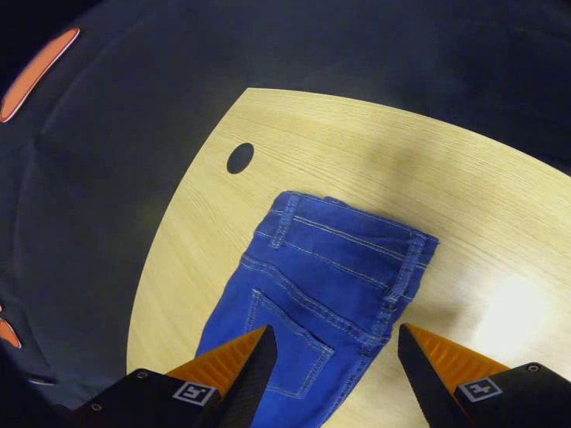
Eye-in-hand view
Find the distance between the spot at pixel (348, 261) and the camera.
about 20.0 centimeters

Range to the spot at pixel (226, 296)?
about 27.0 centimeters

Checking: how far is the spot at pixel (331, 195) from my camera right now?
about 24.5 centimeters

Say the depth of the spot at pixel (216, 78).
about 37.2 centimeters

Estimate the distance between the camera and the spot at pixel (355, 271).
about 19.4 centimeters

